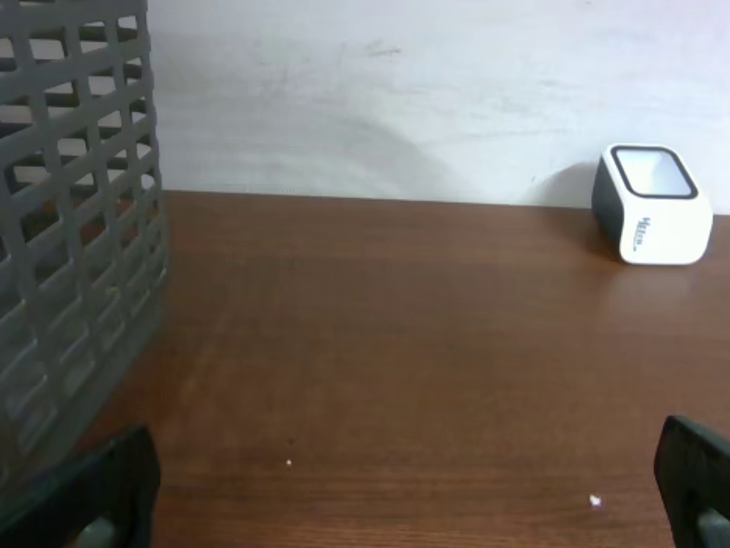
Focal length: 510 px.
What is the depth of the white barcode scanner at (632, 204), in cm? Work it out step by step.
Actual size: about 11.6 cm
Edge pixels: (592, 204), (708, 204)
Size in pixels = 708 - 592 = 116 px
Distance from the camera = focal length * actual size / size in pixels = 510 * 11.6 / 116 = 51.0 cm
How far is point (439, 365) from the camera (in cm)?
36.7
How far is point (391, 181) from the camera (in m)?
0.62
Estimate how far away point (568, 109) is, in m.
0.57
